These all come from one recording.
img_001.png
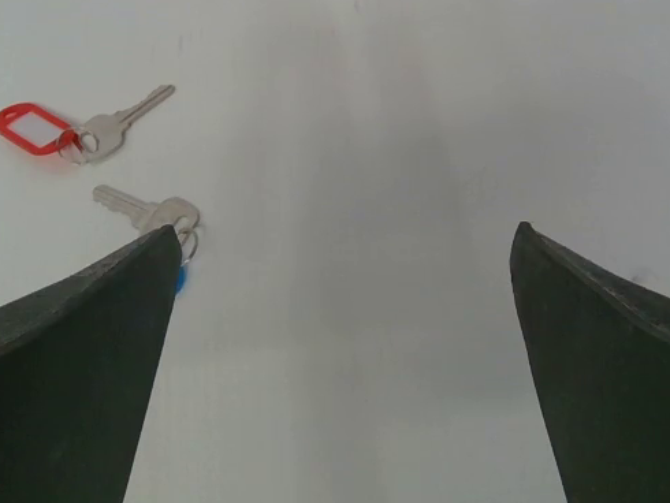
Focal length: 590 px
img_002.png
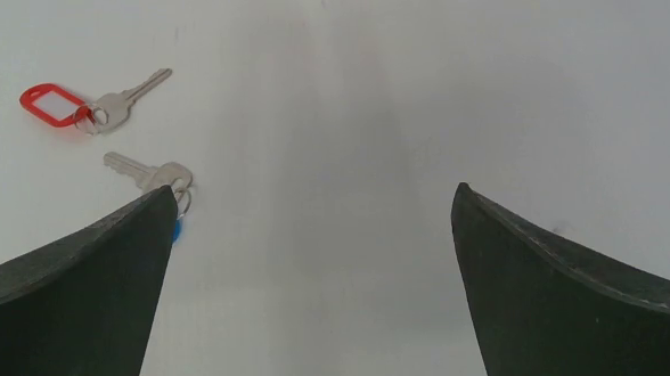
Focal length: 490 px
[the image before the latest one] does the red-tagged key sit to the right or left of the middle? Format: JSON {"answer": "left"}
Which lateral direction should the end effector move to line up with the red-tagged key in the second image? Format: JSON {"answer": "left"}
